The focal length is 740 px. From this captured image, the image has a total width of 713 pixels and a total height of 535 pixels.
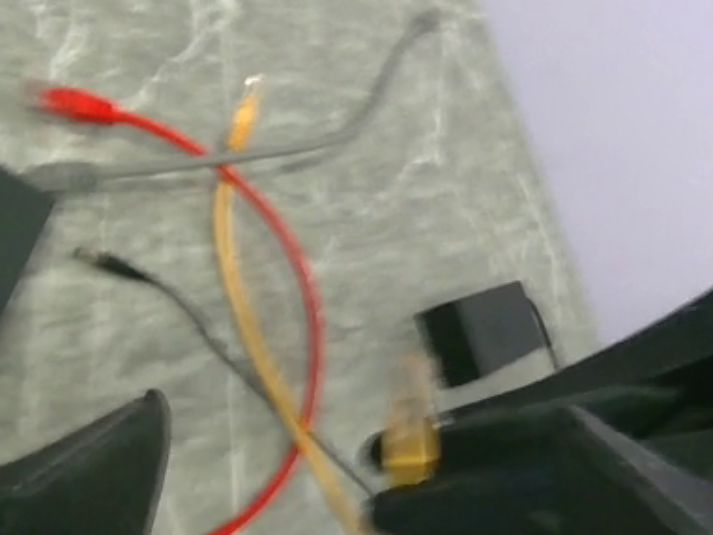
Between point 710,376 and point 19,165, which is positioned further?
point 19,165

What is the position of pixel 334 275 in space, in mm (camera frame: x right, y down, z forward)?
(-14, 6, 476)

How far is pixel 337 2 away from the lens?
1.936 ft

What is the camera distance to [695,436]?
5.79 inches

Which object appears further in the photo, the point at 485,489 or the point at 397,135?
the point at 397,135

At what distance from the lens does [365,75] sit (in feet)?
1.916

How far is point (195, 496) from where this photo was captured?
349 mm

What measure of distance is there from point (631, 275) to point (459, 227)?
23.4 cm

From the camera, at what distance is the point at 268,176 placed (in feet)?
1.523

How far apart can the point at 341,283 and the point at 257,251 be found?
0.068 meters

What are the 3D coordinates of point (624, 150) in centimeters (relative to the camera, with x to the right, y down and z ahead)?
(26.5, -11.5, 72.5)

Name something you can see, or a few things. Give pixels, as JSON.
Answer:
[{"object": "yellow-booted clear-tipped plug", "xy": [410, 421]}]

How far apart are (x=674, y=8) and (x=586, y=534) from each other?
679 mm

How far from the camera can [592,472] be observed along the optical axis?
12.0 centimetres

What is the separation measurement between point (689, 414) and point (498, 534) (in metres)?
0.053

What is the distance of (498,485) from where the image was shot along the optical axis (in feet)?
0.505

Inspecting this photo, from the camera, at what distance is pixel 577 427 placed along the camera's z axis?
13.1cm

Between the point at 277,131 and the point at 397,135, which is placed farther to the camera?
the point at 397,135
